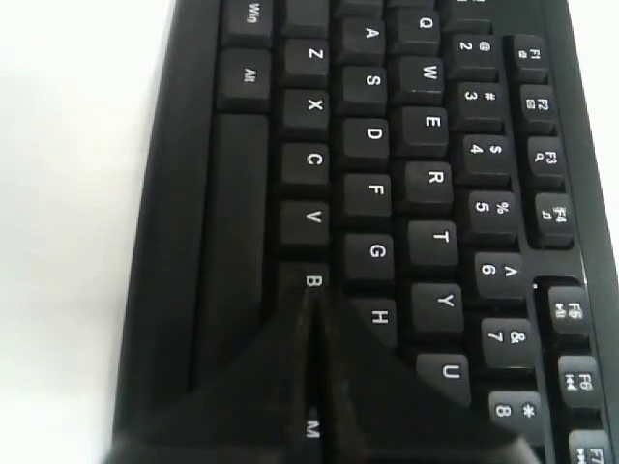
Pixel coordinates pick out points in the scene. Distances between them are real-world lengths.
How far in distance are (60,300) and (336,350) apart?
0.329ft

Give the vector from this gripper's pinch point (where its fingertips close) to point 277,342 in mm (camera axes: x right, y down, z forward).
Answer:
(-7, -10, -34)

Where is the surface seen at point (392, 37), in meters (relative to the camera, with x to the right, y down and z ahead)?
(0.028, -0.059, 0.162)

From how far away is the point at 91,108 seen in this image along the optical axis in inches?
6.43

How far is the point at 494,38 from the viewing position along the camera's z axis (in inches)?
6.43

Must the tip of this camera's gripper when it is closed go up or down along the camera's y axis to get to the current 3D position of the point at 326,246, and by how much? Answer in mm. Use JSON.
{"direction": "up", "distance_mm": 24}

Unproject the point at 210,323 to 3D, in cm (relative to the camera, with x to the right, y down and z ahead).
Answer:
(-2.7, 3.0, 13.1)

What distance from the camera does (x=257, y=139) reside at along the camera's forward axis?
14.7 cm

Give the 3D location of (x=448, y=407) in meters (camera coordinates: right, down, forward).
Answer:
(0.019, 0.026, 0.065)

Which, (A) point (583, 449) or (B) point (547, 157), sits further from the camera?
(B) point (547, 157)

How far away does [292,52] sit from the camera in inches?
6.16

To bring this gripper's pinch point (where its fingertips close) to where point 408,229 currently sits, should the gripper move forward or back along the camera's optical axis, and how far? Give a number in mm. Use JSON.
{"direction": "forward", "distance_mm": 21}

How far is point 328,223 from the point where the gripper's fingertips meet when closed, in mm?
37

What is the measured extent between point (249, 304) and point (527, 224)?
0.09 m

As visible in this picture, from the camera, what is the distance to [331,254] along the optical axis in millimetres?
139

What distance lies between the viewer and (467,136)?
0.15 m

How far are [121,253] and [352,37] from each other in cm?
10.3

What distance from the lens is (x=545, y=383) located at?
131mm

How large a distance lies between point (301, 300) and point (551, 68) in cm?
12.3

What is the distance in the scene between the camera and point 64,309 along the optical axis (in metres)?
0.14

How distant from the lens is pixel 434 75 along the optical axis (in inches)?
6.18

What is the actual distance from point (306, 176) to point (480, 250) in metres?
0.06

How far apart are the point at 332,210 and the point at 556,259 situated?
2.71 inches

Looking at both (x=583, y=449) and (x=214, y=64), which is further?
(x=214, y=64)
